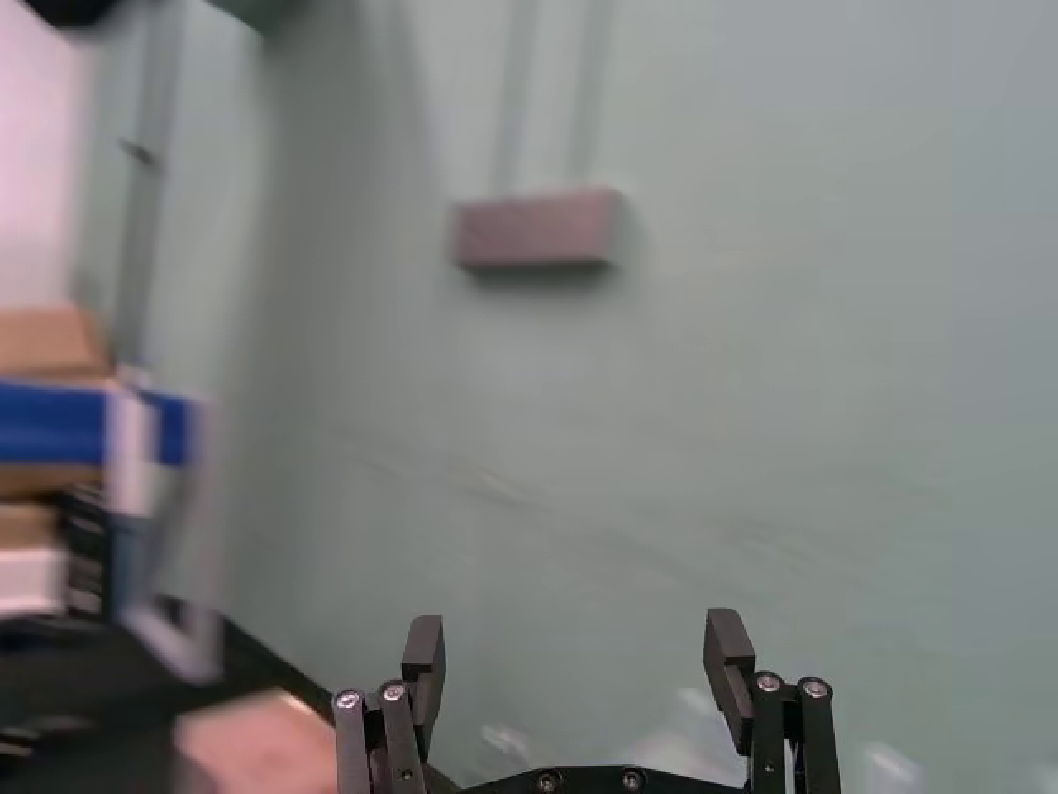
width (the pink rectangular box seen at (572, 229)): 94 mm.
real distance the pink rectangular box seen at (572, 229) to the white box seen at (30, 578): 1543 mm.
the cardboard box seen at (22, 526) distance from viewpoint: 1514 mm.
